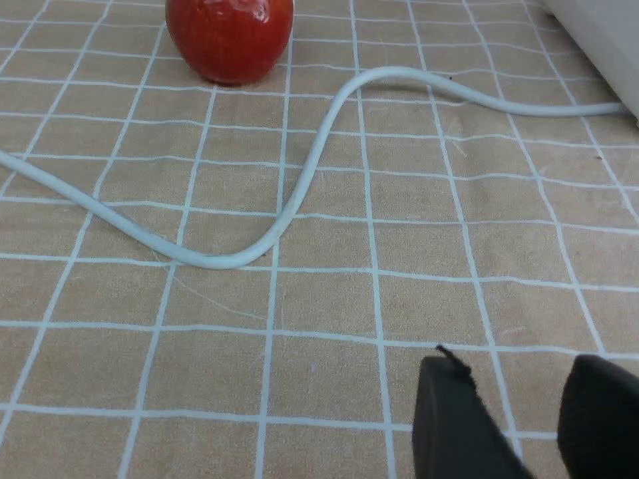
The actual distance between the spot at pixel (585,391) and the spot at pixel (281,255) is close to 17.7 centimetres.
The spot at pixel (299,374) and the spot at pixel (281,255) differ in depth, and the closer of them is the spot at pixel (299,374).
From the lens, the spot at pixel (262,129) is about 35.1 centimetres away.
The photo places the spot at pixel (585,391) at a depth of 11.2 centimetres.
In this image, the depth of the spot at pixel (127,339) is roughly 22.9 centimetres.
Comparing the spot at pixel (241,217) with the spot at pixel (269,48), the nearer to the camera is the spot at pixel (241,217).
